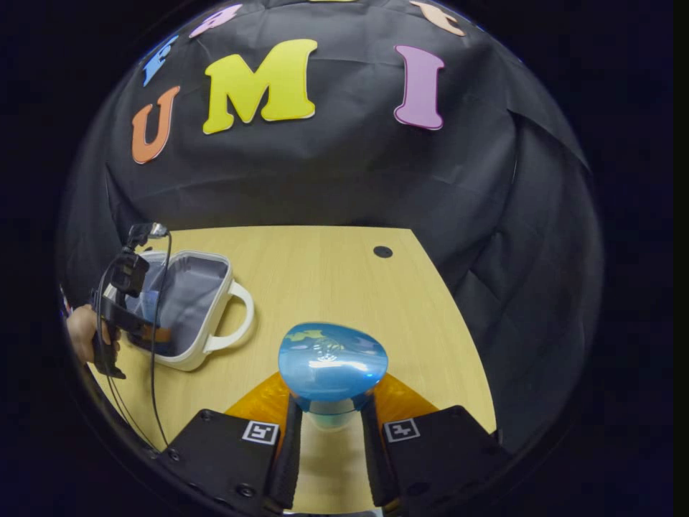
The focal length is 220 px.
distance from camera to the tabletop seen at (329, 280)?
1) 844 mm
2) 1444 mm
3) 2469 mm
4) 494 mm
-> 4
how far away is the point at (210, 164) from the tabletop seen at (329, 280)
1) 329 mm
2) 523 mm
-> 2
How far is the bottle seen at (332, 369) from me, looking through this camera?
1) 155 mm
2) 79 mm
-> 2
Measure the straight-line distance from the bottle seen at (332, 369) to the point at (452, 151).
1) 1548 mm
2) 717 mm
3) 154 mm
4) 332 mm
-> 2
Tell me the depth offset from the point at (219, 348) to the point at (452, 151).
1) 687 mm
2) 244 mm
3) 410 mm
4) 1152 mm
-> 2
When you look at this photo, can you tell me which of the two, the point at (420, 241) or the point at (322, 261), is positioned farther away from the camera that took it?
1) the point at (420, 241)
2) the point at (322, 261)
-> 1
